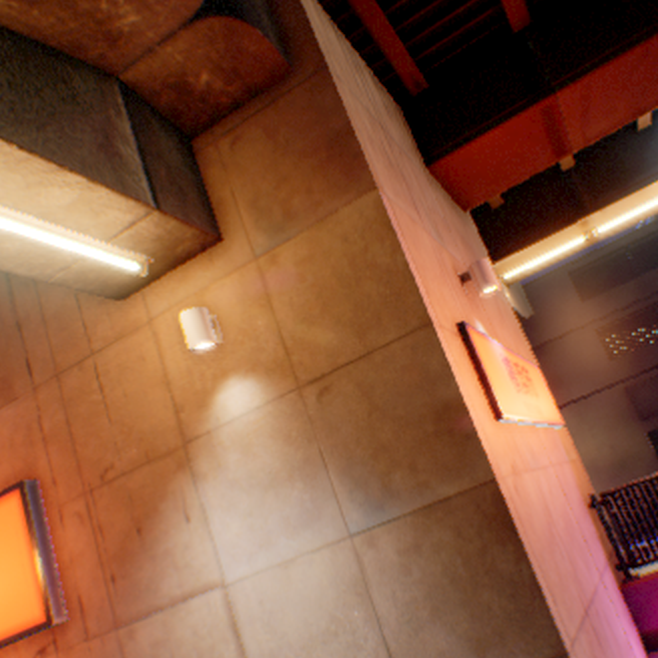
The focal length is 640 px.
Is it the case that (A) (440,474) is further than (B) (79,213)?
No

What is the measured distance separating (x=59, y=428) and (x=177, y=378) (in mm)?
1807

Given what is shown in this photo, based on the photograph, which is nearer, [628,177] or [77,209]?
[77,209]

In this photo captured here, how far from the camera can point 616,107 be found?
10.1m

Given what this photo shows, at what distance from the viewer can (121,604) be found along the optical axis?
23.1ft

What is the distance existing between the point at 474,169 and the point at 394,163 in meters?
3.21

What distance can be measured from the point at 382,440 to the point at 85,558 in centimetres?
386

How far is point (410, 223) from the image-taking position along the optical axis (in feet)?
23.0

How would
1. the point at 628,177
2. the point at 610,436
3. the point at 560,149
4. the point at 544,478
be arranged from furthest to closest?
the point at 610,436
the point at 628,177
the point at 560,149
the point at 544,478

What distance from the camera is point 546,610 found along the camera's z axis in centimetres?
500

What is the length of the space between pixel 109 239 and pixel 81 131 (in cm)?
107

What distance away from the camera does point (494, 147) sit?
10.1 metres

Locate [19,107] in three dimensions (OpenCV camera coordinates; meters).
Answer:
(-2.34, -1.67, 5.25)

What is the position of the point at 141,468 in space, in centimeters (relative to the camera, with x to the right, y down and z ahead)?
(-202, 155, 721)

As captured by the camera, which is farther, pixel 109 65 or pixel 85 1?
pixel 109 65

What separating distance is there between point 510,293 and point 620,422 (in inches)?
574

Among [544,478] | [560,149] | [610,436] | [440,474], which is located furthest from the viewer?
[610,436]

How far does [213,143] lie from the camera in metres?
7.45

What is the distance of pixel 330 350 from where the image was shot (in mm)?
6338

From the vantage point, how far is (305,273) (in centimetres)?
661

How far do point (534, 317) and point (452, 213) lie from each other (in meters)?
21.0

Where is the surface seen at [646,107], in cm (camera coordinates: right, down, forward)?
(530, -365, 1039)

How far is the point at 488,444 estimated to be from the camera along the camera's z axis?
567 centimetres
